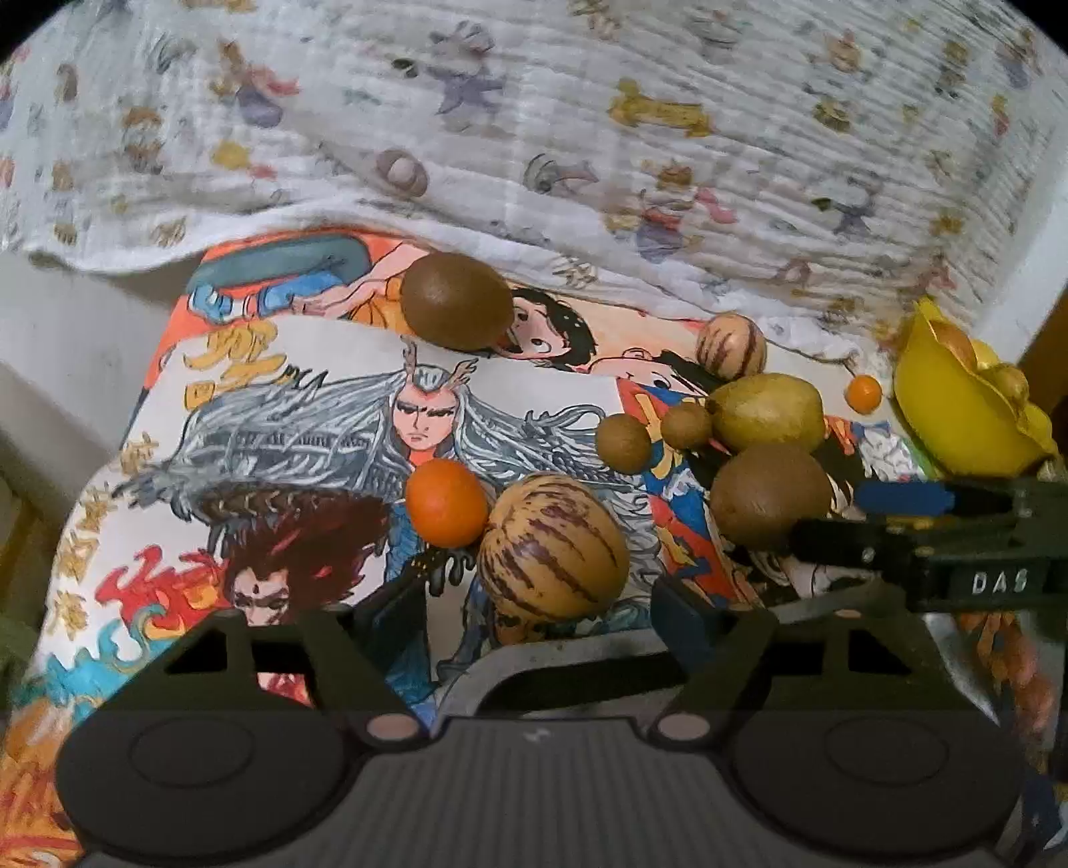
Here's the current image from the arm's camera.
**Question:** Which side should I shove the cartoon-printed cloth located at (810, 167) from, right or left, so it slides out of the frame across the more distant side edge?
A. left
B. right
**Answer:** B.

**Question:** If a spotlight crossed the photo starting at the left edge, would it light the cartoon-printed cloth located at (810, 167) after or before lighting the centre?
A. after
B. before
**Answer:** A.

